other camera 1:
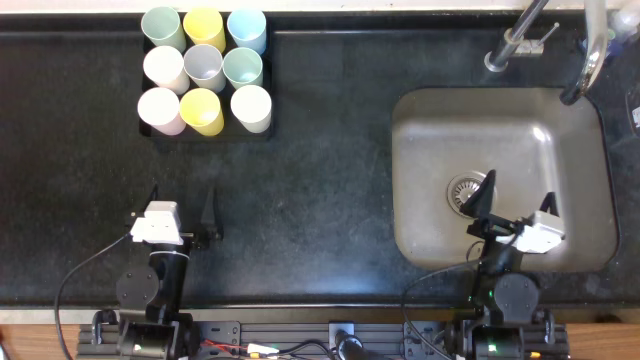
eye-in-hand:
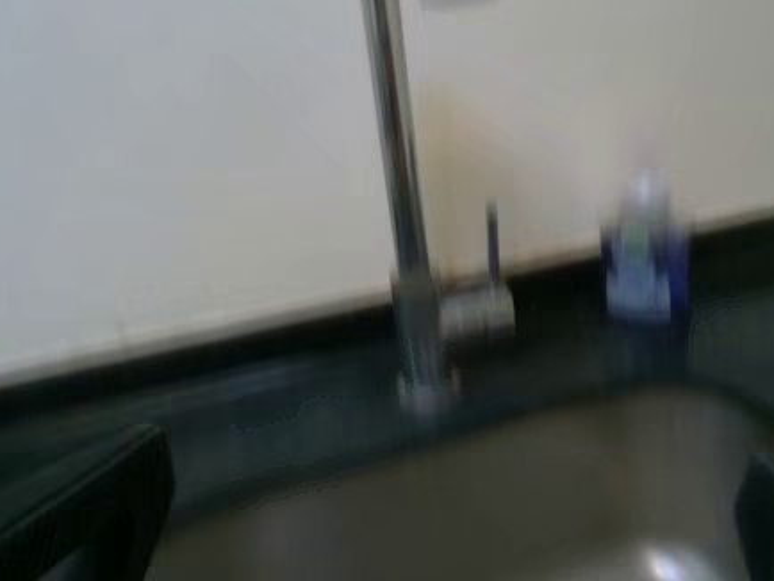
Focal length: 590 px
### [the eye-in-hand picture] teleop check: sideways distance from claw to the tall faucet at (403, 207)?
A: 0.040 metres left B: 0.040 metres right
A

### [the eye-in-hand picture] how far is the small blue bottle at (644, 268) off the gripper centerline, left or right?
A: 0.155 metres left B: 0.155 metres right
B

